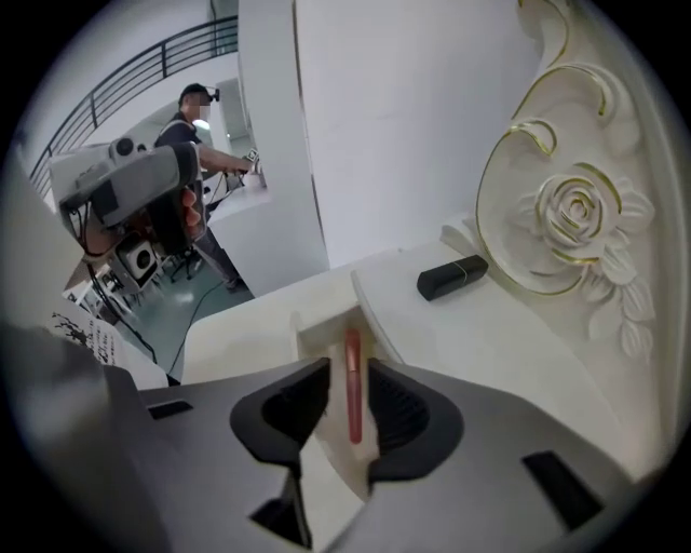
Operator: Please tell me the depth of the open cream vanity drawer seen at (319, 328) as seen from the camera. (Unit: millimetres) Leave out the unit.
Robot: 157
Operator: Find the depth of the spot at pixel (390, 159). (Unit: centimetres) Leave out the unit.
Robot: 28.3
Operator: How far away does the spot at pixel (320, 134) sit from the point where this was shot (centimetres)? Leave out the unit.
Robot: 53.5
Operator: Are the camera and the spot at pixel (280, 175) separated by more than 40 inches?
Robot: No
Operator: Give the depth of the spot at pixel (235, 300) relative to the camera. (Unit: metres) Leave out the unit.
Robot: 1.385
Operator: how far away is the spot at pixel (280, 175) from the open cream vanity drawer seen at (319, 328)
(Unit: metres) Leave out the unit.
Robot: 0.887
